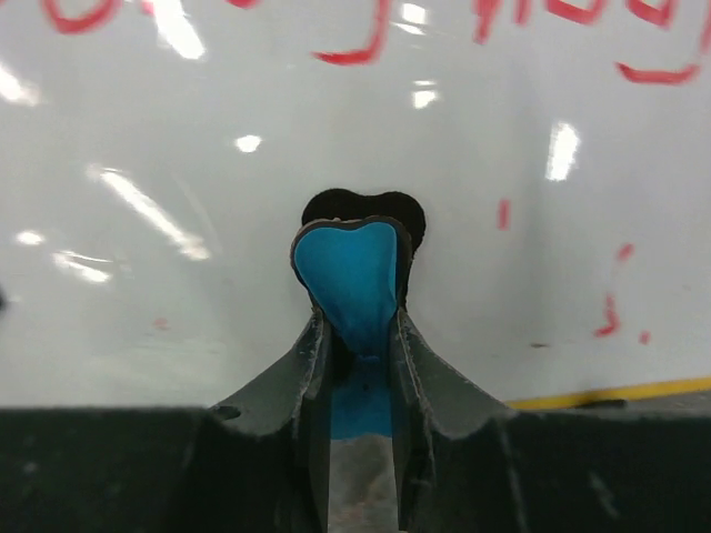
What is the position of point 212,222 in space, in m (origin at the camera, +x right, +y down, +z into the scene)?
(-0.045, -0.014, 0.154)

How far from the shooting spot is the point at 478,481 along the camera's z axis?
0.038 meters

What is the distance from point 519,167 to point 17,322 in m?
0.171

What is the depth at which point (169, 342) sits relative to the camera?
163mm

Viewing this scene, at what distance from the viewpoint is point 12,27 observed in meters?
0.135

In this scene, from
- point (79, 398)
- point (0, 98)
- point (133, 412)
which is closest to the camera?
point (133, 412)

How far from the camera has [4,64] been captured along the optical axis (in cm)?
13.7

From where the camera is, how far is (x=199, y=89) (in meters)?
0.144

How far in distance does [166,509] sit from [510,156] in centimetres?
14.9

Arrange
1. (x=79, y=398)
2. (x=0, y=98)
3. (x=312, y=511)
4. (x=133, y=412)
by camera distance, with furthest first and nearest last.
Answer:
(x=79, y=398) > (x=0, y=98) > (x=312, y=511) > (x=133, y=412)

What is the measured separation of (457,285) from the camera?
0.570 feet

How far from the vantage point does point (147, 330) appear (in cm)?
16.1

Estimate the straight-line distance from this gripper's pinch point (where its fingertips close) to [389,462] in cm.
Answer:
8.1

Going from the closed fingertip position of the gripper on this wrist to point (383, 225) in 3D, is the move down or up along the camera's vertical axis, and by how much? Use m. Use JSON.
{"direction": "up", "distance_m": 0.028}

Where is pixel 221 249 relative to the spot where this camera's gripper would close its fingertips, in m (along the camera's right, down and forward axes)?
(-0.046, -0.023, 0.007)

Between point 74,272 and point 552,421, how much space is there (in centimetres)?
15.9

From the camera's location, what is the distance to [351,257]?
12.9 centimetres

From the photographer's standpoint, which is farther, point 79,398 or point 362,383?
point 79,398

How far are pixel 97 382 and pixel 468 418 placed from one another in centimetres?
14.0

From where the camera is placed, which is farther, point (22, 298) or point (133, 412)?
point (22, 298)

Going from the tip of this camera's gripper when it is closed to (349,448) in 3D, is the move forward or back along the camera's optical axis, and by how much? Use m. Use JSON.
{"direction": "forward", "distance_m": 0.050}

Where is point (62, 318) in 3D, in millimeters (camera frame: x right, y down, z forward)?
(-95, 17, 158)

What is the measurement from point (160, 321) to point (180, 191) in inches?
1.74

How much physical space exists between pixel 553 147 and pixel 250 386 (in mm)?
123

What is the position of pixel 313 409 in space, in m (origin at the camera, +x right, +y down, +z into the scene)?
(-0.007, 0.023, 0.078)

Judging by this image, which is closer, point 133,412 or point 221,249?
point 133,412

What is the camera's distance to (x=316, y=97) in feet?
0.483
